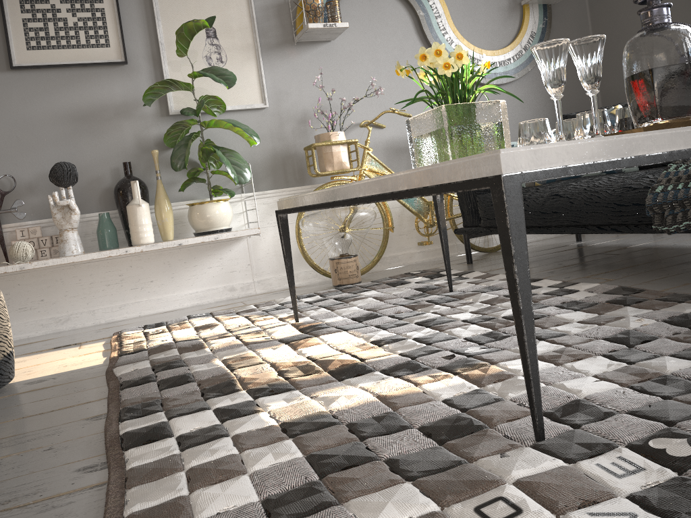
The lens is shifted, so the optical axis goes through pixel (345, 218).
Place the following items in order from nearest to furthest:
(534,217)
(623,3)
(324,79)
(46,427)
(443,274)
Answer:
(46,427) → (534,217) → (443,274) → (324,79) → (623,3)

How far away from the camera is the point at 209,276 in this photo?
3456 mm

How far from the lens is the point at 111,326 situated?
3054 millimetres

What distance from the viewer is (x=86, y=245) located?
3.23 m

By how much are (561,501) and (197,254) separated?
2.89 m

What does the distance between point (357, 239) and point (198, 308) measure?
946 mm

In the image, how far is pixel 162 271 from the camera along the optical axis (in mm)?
3363

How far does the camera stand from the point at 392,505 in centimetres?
83

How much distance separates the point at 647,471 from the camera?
2.77 ft

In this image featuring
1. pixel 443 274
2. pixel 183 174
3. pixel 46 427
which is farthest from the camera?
pixel 183 174

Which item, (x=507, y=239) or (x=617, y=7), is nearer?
(x=507, y=239)

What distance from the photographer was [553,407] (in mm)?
1131

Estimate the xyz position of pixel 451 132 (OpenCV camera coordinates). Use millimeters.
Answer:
(286, -232, 1619)

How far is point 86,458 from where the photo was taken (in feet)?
4.13

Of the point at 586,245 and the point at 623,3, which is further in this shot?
the point at 623,3

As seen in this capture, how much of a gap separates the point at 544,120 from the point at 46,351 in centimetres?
229

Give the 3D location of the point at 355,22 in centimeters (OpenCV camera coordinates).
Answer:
(6, -126, 383)

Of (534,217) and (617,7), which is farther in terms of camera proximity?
(617,7)

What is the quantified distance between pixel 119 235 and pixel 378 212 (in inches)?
61.8

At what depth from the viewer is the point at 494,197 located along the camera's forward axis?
38.7 inches

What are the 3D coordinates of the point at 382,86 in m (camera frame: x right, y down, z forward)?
(0.24, -0.86, 3.89)

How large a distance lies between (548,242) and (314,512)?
347 centimetres

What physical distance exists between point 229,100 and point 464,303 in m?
1.97
